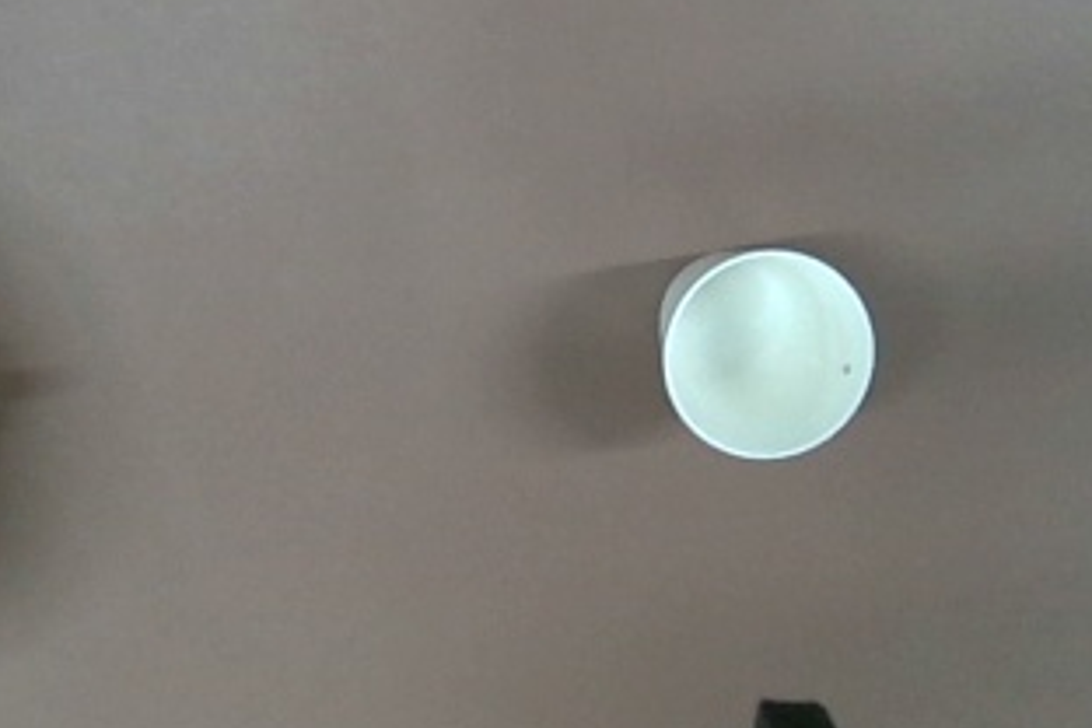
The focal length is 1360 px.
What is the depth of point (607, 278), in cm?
57.6
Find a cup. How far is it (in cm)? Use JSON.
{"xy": [764, 330], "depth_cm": 49.2}
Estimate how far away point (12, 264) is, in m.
0.582
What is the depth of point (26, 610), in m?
0.603
